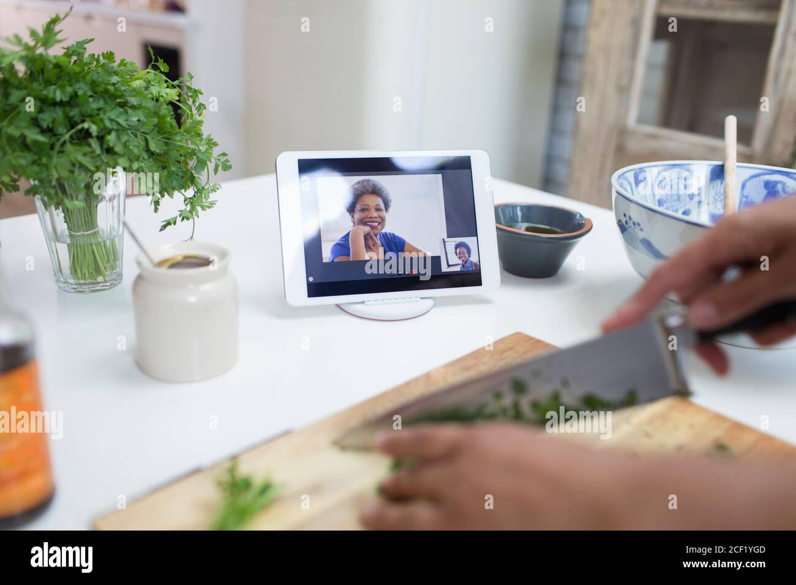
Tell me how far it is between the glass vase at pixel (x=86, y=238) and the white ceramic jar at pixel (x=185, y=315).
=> 19.7 cm
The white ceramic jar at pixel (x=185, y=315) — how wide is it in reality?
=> 7.9 cm
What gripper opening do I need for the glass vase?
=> 7.6 cm
